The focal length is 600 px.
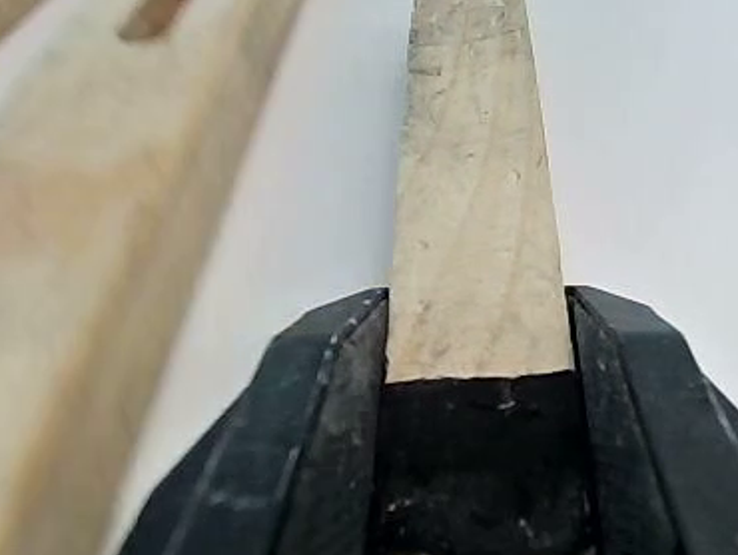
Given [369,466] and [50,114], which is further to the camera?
[50,114]

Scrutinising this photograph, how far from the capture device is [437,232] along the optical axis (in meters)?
0.103

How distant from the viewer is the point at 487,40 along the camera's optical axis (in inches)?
5.33

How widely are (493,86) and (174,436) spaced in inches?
3.56

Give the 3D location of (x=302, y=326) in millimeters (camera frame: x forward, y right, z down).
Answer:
(81, -8, 6)

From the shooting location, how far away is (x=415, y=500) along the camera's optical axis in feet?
0.250

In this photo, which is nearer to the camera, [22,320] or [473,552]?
[473,552]

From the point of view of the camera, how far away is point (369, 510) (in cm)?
7.6

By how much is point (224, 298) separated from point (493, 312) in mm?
60

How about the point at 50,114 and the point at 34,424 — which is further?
the point at 50,114

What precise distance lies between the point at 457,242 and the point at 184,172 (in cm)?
5.7

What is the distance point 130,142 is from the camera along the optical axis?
124 mm

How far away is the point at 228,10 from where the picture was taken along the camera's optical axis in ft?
0.507

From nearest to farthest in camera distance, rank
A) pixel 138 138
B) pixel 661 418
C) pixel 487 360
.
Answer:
pixel 661 418 → pixel 487 360 → pixel 138 138

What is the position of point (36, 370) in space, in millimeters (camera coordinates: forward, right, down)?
(92, -45, 13)

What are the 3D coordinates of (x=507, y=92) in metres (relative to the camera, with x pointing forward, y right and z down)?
(0.123, 0.029, -0.038)

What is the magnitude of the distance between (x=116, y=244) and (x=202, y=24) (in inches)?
2.70

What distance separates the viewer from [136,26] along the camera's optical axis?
15.7 centimetres

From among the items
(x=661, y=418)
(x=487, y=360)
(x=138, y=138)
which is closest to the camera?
(x=661, y=418)

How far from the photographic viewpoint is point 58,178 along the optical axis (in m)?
0.118

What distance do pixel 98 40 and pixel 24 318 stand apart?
79 mm

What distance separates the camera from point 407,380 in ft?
0.281
